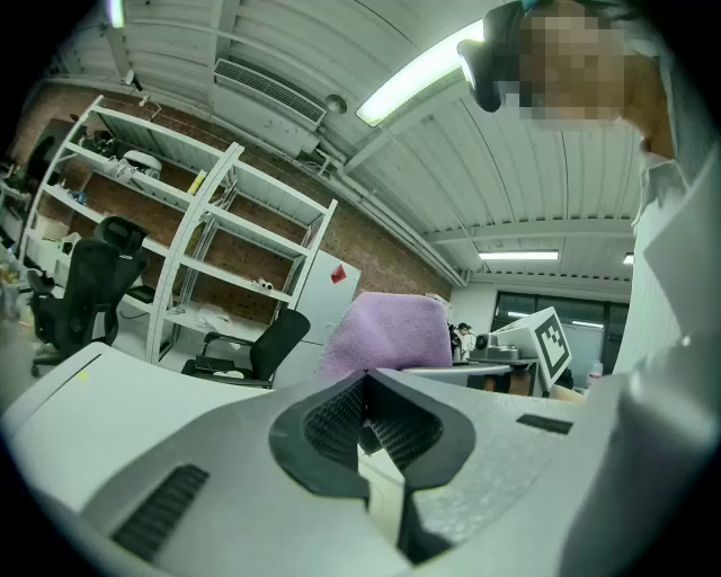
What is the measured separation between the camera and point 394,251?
3.09 meters

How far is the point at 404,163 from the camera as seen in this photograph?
1.85 metres

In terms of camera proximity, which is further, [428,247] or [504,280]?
[504,280]

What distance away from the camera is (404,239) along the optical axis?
3.00m

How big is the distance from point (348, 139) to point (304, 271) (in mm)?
1726

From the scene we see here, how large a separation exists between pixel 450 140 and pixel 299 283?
6.774 feet

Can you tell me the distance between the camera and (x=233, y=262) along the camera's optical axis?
1609 millimetres

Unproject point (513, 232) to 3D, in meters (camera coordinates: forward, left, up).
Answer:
(1.948, -2.211, 0.845)

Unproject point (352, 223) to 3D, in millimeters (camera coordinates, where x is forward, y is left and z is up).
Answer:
(2510, 138, 1021)

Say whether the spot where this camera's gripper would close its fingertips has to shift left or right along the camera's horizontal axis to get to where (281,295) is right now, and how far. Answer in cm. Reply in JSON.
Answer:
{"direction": "left", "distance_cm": 65.2}

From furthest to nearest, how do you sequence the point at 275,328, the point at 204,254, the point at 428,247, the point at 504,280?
1. the point at 504,280
2. the point at 428,247
3. the point at 204,254
4. the point at 275,328

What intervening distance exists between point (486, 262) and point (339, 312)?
3716mm

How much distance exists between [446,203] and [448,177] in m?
0.48

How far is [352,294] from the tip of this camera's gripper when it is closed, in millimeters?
1670

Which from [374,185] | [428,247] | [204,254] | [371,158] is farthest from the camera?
[428,247]

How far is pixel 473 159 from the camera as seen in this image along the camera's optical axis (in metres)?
1.40

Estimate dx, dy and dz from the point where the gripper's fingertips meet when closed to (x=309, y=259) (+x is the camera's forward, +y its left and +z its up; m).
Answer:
(1.302, 0.448, 0.316)

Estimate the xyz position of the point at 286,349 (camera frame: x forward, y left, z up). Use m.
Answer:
(0.778, 0.363, -0.290)

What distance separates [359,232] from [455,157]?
5.427ft

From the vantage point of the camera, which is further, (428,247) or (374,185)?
(428,247)

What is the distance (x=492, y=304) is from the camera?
12.514ft

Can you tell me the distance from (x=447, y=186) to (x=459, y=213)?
0.58m

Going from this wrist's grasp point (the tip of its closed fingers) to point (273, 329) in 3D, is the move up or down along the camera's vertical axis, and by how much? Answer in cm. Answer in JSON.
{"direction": "down", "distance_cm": 20.4}

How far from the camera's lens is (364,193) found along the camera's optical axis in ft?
6.80

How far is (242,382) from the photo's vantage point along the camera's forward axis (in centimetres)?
66.1

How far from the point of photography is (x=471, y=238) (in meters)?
2.50

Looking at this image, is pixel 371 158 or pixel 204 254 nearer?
pixel 204 254
